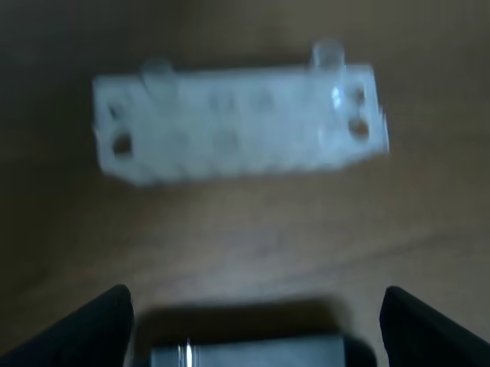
[request] The white perforated plastic rack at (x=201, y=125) on the left side of the tool? Return a boolean.
[reply] True
[request] How far must the end effector move forward until its tips are level with the white perforated plastic rack?
[reply] 13 cm.
